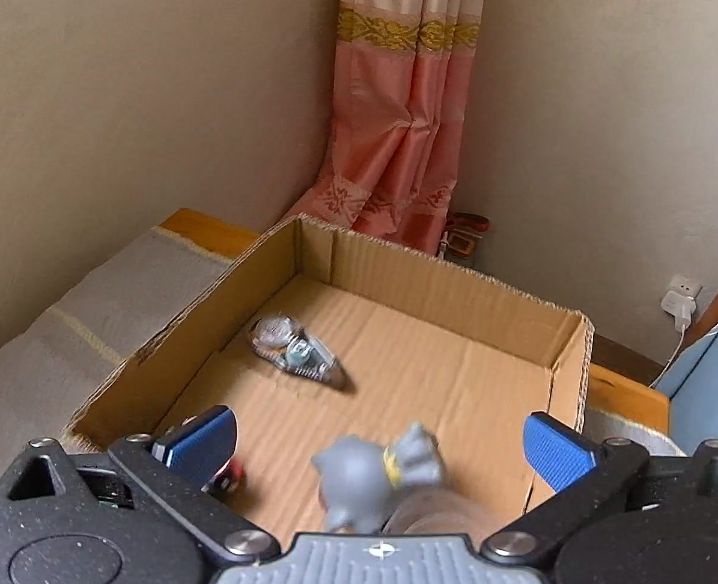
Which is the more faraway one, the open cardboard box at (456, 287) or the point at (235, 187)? The point at (235, 187).
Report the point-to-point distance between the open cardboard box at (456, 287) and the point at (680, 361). Around 78 cm.
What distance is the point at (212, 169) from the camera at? Around 61 cm.
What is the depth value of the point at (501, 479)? Around 27 cm.
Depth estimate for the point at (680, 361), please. Around 78 cm.
